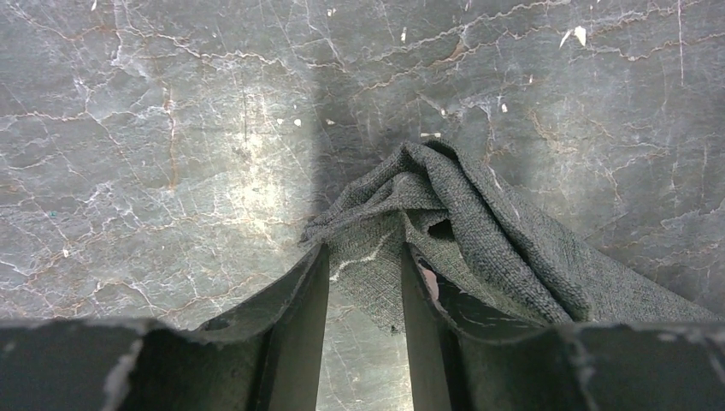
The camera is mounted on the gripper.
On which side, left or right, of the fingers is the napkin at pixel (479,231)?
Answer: right
